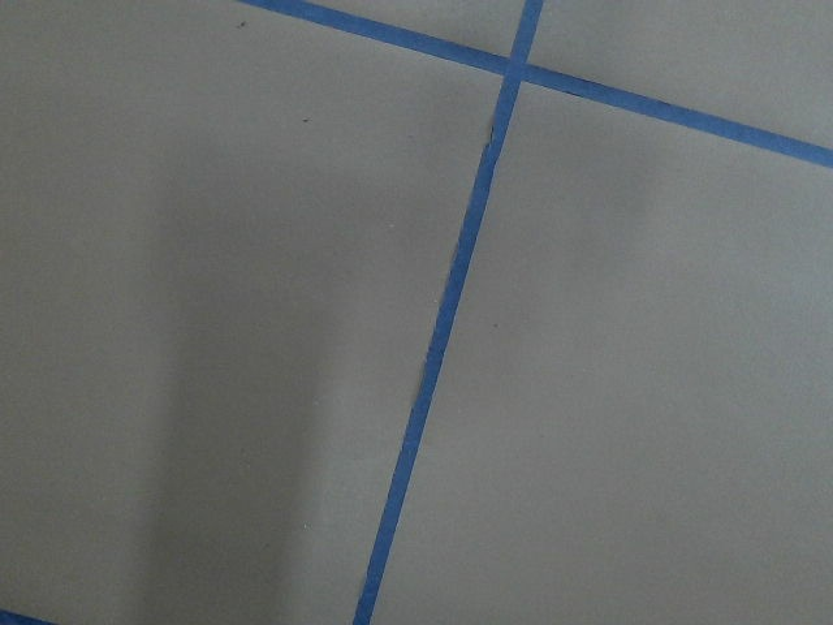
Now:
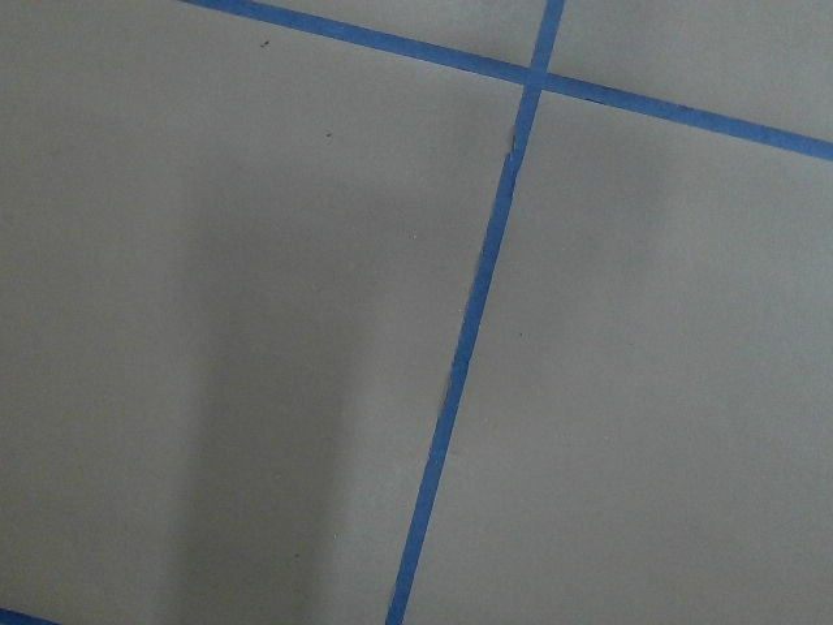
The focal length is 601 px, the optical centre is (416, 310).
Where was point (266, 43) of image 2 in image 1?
[242, 24]
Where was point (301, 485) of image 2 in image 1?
[272, 474]
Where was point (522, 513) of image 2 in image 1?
[494, 504]
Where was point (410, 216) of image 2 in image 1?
[387, 205]
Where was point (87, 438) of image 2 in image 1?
[52, 424]
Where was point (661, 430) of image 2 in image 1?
[632, 423]
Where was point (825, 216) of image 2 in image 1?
[796, 215]
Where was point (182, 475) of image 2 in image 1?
[150, 464]
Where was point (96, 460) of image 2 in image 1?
[61, 447]
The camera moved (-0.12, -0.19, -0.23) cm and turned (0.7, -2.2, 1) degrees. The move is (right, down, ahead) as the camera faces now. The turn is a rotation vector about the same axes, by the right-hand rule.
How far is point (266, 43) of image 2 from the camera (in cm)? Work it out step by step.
Match in image 1: (242, 24)
Lens distortion: small
Corrected for the turn = (242, 24) rotated by (-0.7, 2.2, -1) degrees = (263, 39)
Disparity in y = 39 − 43 = -4 px, too small to triangulate
Depth ≈ 34.8 cm
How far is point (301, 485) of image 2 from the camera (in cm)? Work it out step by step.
Match in image 1: (272, 474)
Lens distortion: small
Corrected for the turn = (272, 474) rotated by (-0.7, 2.2, -1) degrees = (299, 483)
Disparity in x = 299 − 301 = -2 px, too small to triangulate
Depth ≈ 36.4 cm
